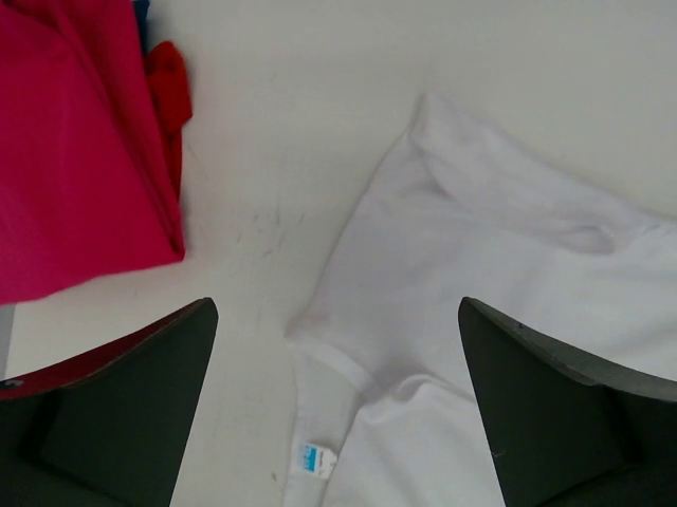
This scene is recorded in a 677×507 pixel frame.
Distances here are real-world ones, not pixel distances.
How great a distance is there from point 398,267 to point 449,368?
3.15 inches

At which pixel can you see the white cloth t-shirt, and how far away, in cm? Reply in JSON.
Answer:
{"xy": [476, 285], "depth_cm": 29.1}

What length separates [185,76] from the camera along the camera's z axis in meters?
0.35

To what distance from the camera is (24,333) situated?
1.322 ft

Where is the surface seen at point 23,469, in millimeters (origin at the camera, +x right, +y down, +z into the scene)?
(-47, 31, 61)

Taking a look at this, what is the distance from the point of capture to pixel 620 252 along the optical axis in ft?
0.88

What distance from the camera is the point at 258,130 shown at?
34.3 cm

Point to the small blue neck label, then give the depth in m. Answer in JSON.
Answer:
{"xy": [311, 459], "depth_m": 0.318}

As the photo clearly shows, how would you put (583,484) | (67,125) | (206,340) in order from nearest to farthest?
(583,484) < (206,340) < (67,125)

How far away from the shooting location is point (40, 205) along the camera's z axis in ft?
1.02

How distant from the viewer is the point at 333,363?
0.32m

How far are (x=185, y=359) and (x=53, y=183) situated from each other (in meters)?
0.26

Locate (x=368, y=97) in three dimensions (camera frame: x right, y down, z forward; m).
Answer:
(0.021, -0.124, 0.317)

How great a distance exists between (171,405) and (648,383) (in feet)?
0.35

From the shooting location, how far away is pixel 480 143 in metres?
0.29

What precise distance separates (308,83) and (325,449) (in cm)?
28.7

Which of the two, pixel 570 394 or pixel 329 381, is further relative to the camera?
pixel 329 381

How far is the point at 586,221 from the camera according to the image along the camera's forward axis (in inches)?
10.81

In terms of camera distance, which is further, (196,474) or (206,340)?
(196,474)
